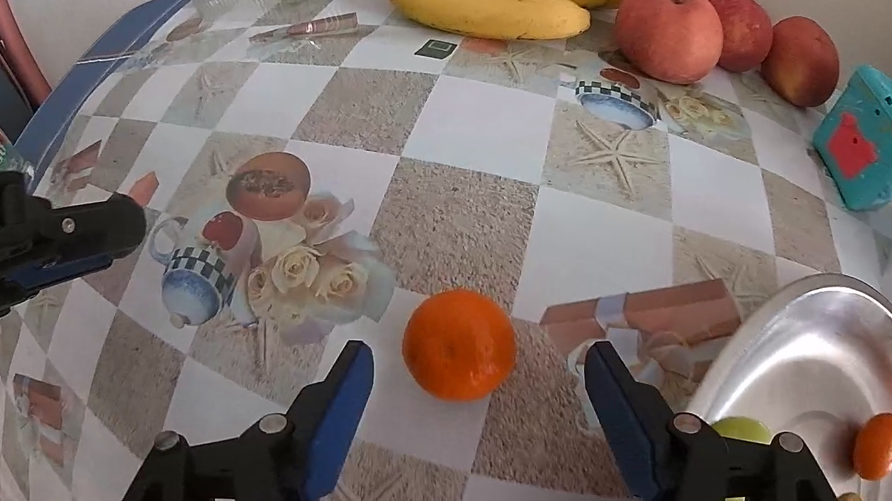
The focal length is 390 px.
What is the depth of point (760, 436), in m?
0.092
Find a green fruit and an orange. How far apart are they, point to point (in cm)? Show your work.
Green fruit: pixel (752, 430), depth ≈ 9.4 cm
Orange: pixel (458, 347), depth ≈ 11.1 cm
Offset across the image ≈ 10.3 cm
Depth offset = 11.1 - 9.4 = 1.7 cm
Straight-line distance = √(offset across the image² + depth offset²) = √(10.3² + 1.7²) = 10.4 cm
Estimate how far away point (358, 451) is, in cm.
12.2
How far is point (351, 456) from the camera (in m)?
0.120
